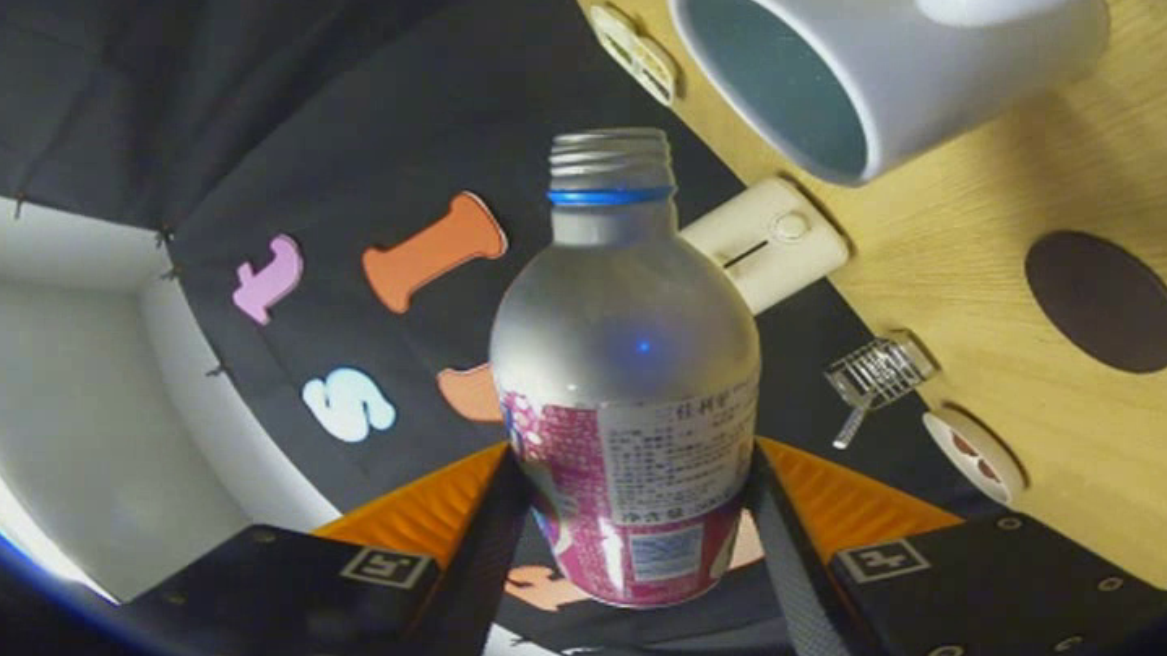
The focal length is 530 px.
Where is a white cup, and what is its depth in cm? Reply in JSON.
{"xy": [874, 26], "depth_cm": 8.2}
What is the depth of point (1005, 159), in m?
0.181
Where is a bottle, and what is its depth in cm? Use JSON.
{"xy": [622, 335], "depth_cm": 10.2}
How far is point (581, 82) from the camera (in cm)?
84.8
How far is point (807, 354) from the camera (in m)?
0.868
